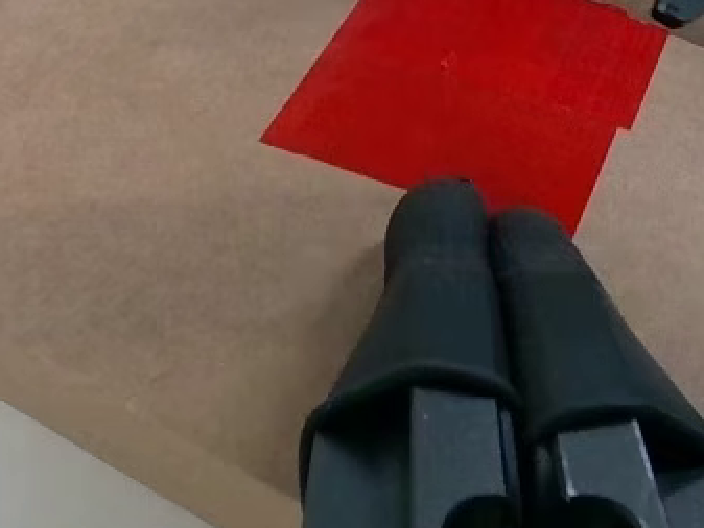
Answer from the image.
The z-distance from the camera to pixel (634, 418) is 6.0 cm.
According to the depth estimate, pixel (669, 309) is 10.3 cm from the camera.
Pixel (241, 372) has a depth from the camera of 9.6 cm.
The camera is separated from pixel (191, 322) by 10.0 cm.
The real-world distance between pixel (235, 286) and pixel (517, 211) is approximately 3.5 cm.
